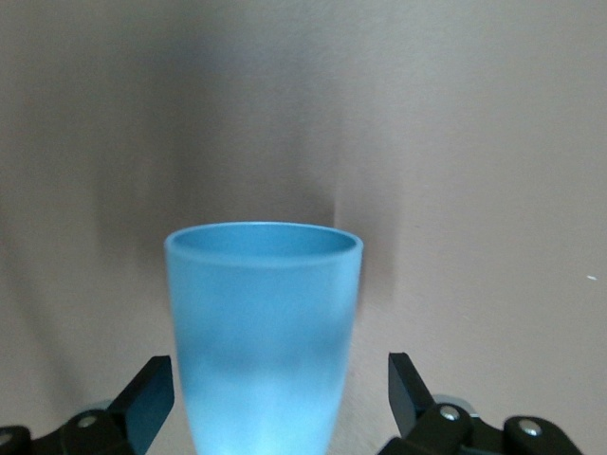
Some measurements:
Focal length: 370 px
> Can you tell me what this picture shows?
A light blue cup sits between two black gripper fingers in front of a plain greyish surface.
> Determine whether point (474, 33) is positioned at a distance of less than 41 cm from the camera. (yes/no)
yes
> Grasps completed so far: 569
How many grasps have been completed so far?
569 grasps
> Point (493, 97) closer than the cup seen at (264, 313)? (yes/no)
no
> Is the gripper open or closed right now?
It's open.
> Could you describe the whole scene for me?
A smooth, light blue cup that's wider at its rim stands in the lower part of the view, with a black gripper finger on either side. Behind it is a plain grey-beige surface with soft, dark shadows. The cup looks brighter toward the bottom.
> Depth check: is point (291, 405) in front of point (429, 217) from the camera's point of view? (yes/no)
yes
